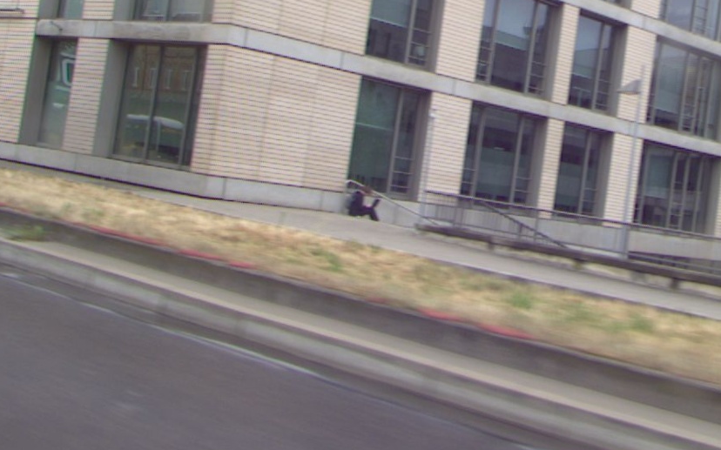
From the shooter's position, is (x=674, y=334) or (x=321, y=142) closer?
(x=674, y=334)

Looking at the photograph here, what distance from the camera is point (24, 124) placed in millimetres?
27884

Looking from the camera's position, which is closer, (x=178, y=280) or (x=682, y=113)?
(x=178, y=280)

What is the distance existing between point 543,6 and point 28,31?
15.8 meters

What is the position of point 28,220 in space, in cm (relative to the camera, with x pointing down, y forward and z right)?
(-7, 976, -337)

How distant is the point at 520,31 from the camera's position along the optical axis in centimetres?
2704

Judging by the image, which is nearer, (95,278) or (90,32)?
(95,278)

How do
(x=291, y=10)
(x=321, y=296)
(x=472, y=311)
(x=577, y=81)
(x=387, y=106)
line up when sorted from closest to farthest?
1. (x=321, y=296)
2. (x=472, y=311)
3. (x=291, y=10)
4. (x=387, y=106)
5. (x=577, y=81)

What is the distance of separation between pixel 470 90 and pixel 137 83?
431 inches

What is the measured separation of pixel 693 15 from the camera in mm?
30291

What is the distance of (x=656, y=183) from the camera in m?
30.6

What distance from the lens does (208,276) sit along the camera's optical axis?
26.2 ft

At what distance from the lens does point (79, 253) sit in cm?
922

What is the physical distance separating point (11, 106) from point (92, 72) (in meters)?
4.00

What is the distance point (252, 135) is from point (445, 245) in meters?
6.66

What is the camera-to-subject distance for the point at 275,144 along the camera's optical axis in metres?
23.0

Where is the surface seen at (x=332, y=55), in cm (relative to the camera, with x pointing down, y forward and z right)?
(-438, 2337, -71)

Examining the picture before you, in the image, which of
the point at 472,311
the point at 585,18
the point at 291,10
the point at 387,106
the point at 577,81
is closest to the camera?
the point at 472,311

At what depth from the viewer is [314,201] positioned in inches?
929

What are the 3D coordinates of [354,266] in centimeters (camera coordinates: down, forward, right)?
(52, 1159, -3)

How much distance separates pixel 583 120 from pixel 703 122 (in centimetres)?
687

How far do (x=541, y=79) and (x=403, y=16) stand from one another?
879cm

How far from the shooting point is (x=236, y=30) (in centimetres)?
2218
